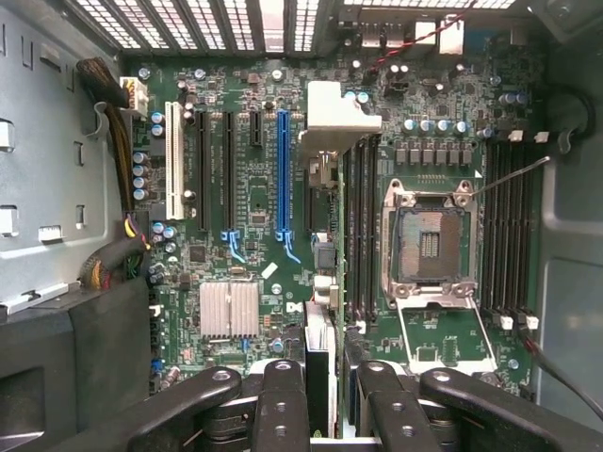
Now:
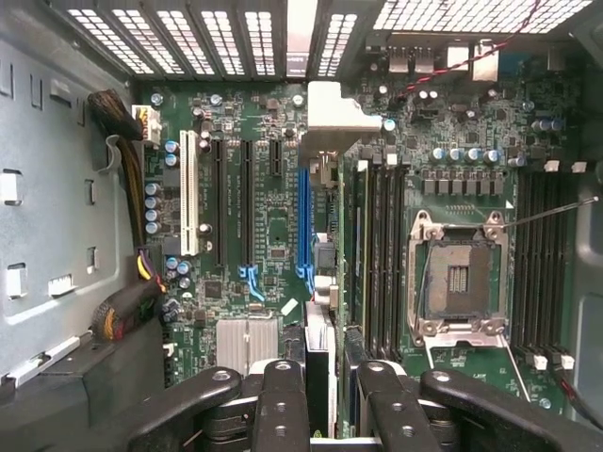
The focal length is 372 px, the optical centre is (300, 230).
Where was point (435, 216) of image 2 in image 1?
[407, 184]
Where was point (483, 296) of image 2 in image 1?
[454, 261]
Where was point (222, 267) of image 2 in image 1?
[206, 232]
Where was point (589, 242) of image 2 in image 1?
[553, 209]
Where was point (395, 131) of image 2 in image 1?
[368, 104]
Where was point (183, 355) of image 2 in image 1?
[169, 316]
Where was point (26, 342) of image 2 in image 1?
[17, 277]
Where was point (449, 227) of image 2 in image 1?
[421, 195]
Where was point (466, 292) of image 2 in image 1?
[438, 257]
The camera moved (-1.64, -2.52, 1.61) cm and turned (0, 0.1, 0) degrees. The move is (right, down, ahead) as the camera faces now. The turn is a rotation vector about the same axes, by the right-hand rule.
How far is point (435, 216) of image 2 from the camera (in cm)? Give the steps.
In image 1: (407, 184)
Lens distortion: small
With the camera's turn undone = (407, 184) rotated by (0, -0.1, 0) degrees = (406, 184)
Shift in y = 184 - 216 = -32 px
Pixels from centre = 184 - 230 = -46 px
Depth = (focal length * move down - pixels from centre * move ahead) / shift = (372 * (-2.52) - (-46) * 1.61) / (-32) = (-937.44 - (-74.06)) / (-32) = -863.38 / (-32) = 27.0 cm
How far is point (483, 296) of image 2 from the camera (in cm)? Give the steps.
In image 1: (454, 261)
Lens distortion: small
With the camera's turn undone = (454, 261) rotated by (0, -0.1, 0) degrees = (453, 261)
Shift in y = 261 - 296 = -35 px
Pixels from centre = 261 - 230 = 31 px
Depth = (focal length * move down - pixels from centre * move ahead) / shift = (372 * (-2.52) - 31 * 1.61) / (-35) = (-937.44 - 49.91) / (-35) = -987.35 / (-35) = 28.2 cm
